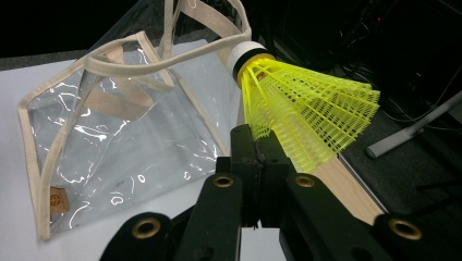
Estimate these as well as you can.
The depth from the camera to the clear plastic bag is 297mm.
